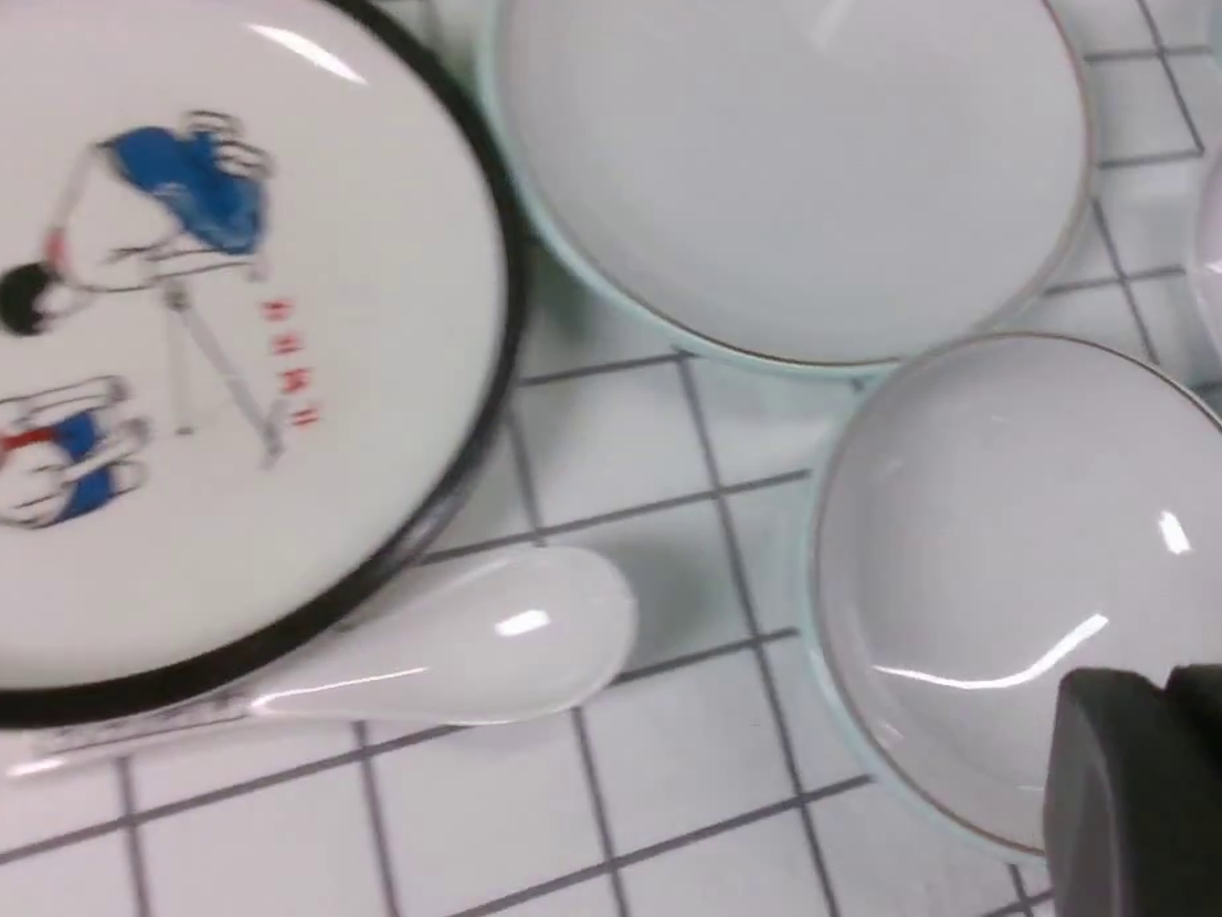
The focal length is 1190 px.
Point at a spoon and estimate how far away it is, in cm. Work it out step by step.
Position in the image: (501, 648)
Edges: (29, 749), (634, 607)
Size in pixels = sqrt((634 - 29)^2 + (749 - 607)^2) = 621 px
Real size: about 12.7 cm
Distance = focal length * real size / size in pixels = 1190 * 12.7 / 621 = 24.3 cm
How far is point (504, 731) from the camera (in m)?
0.28
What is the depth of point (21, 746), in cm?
24.6
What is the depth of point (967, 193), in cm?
34.7
